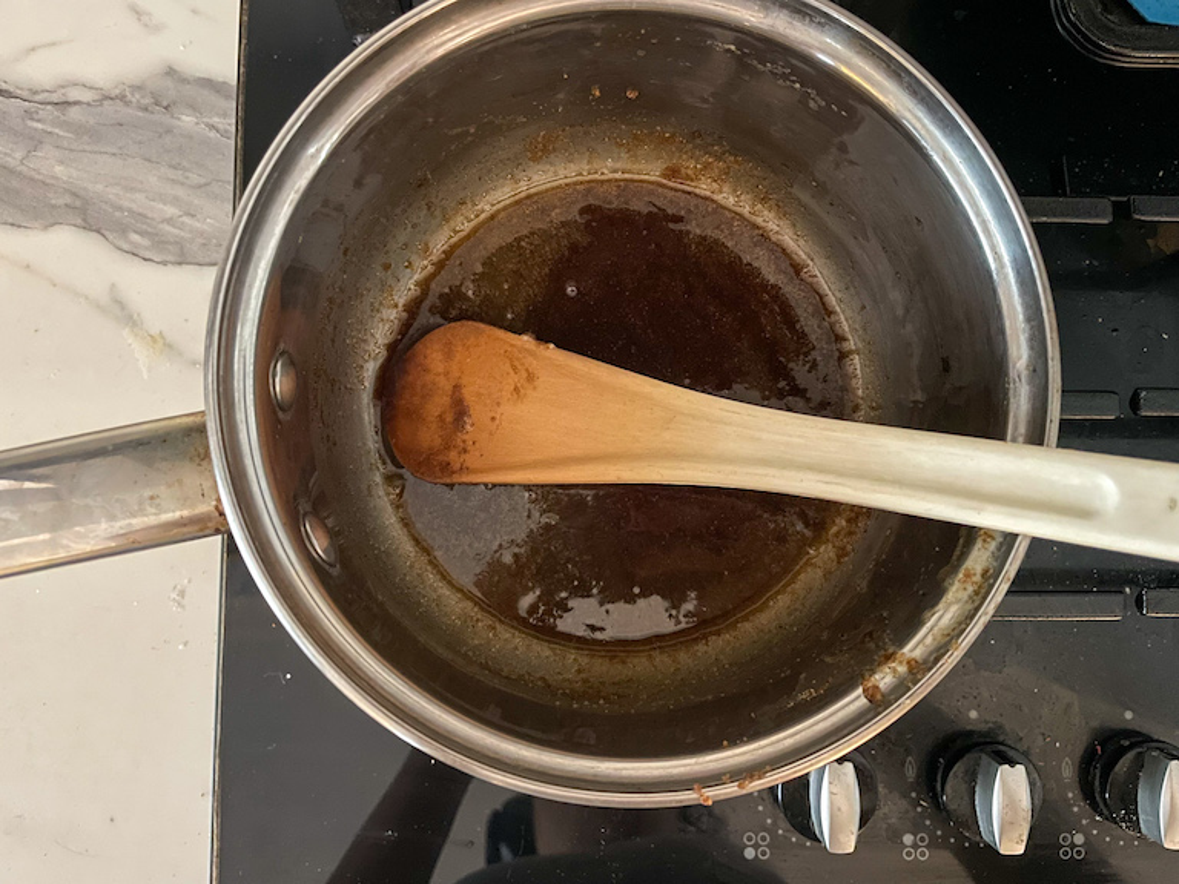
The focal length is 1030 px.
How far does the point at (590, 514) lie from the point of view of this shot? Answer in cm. 47.4 cm
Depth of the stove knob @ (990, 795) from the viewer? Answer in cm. 38.7 cm
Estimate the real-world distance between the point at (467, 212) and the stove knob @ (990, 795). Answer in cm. 33.4 cm
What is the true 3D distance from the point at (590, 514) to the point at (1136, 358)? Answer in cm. 23.9 cm
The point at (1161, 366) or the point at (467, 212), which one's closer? the point at (1161, 366)
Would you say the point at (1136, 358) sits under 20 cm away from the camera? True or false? false
